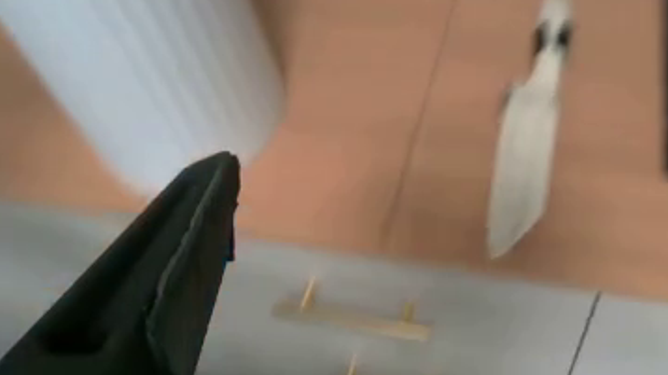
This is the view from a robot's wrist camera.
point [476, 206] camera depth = 453 mm.
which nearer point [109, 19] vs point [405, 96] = Point [109, 19].
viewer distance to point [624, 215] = 426 mm.
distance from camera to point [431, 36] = 557 mm.
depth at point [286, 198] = 488 mm.
